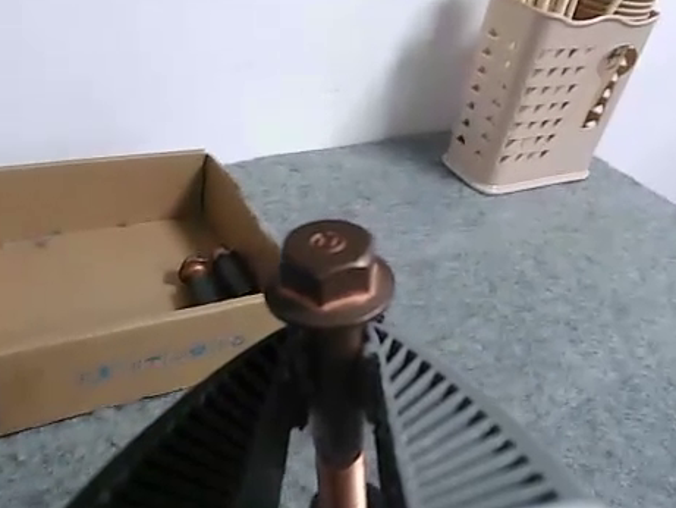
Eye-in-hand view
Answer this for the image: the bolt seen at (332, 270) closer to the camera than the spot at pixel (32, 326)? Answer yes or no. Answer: yes
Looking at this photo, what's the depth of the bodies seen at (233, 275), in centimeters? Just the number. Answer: 39.4
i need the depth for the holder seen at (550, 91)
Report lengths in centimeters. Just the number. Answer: 53.0
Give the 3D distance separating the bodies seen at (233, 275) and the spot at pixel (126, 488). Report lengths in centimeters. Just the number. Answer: 31.0
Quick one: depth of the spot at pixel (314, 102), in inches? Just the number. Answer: 21.6
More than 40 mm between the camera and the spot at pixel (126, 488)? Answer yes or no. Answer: yes
